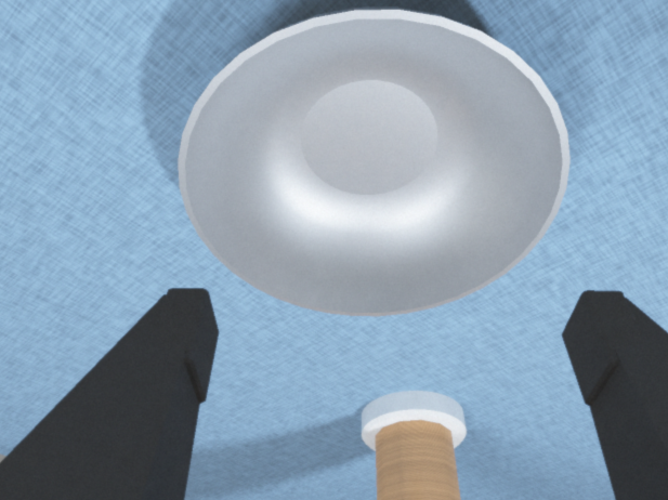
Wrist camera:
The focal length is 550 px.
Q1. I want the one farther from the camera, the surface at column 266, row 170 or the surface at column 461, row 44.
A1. the surface at column 266, row 170

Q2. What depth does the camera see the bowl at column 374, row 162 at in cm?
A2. 28.5 centimeters

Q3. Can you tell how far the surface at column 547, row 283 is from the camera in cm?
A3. 35.6 centimeters

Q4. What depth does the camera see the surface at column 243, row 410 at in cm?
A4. 48.7 centimeters

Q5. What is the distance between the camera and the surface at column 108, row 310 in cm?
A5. 38.7 centimeters

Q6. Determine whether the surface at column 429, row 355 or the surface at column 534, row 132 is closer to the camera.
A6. the surface at column 534, row 132

